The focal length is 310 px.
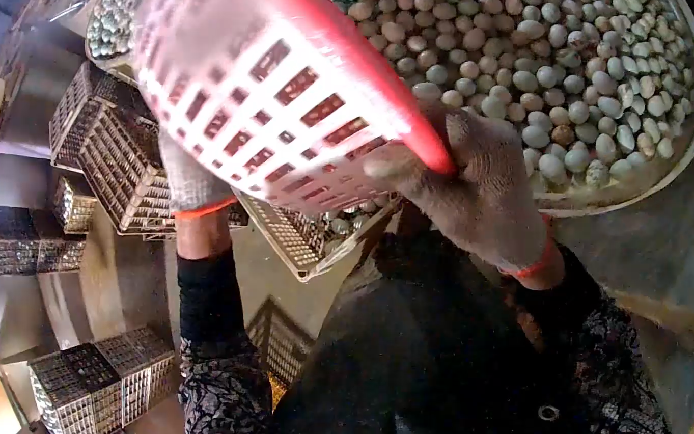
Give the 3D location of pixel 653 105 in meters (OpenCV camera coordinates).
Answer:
(0.603, -0.239, 0.364)

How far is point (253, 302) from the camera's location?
4.684ft

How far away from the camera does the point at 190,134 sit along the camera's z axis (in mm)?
158

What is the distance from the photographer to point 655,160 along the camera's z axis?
362mm

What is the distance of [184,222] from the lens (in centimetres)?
25.7

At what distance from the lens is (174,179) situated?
0.24m

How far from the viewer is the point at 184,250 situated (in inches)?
10.37

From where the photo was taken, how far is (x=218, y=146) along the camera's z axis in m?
0.16

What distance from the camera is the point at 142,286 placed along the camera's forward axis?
59.43 inches

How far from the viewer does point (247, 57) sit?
0.12 metres
